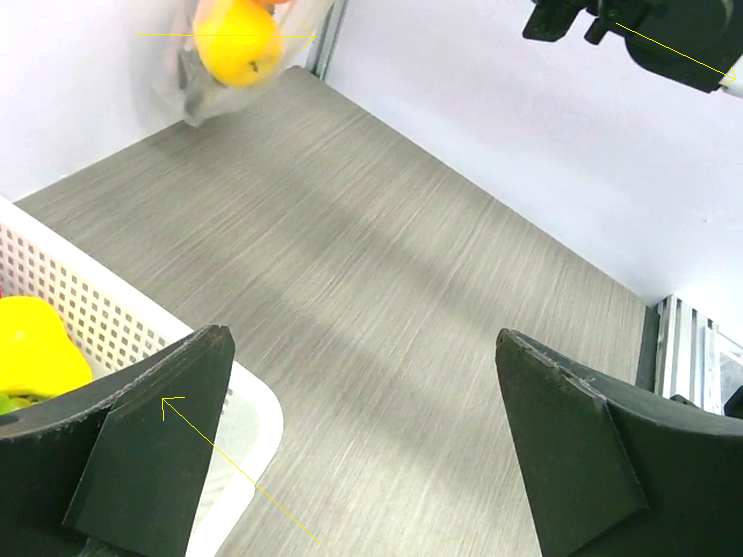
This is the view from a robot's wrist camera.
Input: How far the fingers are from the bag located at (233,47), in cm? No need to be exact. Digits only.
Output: 40
